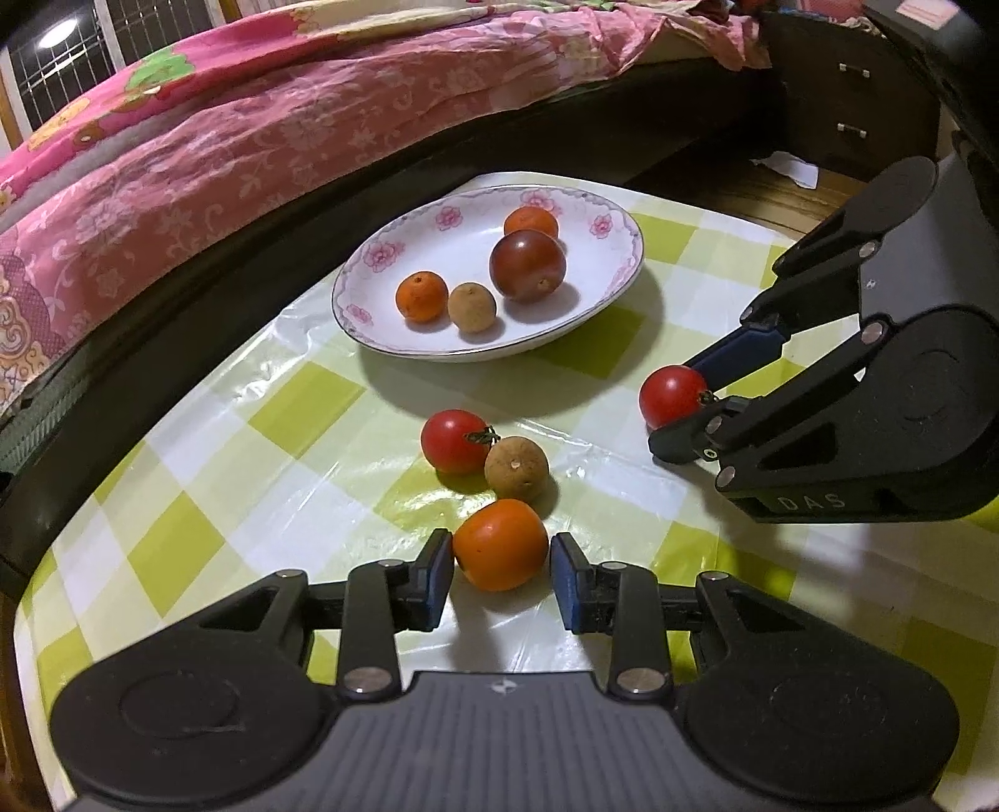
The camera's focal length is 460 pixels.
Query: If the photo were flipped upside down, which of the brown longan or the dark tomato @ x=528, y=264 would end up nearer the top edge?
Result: The brown longan
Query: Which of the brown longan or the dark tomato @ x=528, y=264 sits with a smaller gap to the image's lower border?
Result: The brown longan
